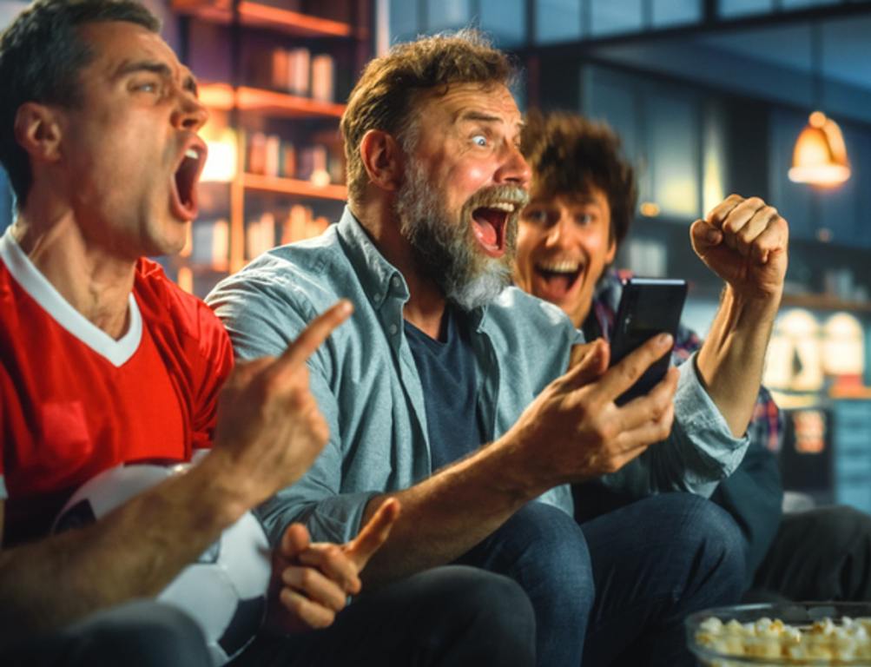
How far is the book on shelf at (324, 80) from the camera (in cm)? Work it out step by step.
Opposite edges: (323, 54), (322, 101)
Actual size ≈ 23.0 cm
Size in the image = √((323 - 322)² + (101 - 54)²) = 47 px
Focal length ≈ 1200 px
Distance = focal length · actual size / size in the image = 1200 · 23.0 / 47 = 587.2 cm
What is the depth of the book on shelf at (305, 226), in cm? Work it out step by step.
Opposite edges: (282, 224), (329, 224)
Actual size ≈ 22.3 cm
Size in the image = 329 - 282 = 47 px
Distance = focal length · actual size / size in the image = 1200 · 22.3 / 47 = 569.4 cm
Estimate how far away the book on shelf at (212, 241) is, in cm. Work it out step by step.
Opposite edges: (219, 219), (219, 270)
Actual size ≈ 23.5 cm
Size in the image = 270 - 219 = 51 px
Distance = focal length · actual size / size in the image = 1200 · 23.5 / 51 = 552.9 cm
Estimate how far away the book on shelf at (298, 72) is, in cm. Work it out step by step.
Opposite edges: (299, 48), (298, 95)
Actual size ≈ 22.3 cm
Size in the image = √((299 - 298)² + (95 - 48)²) = 47 px
Distance = focal length · actual size / size in the image = 1200 · 22.3 / 47 = 569.4 cm
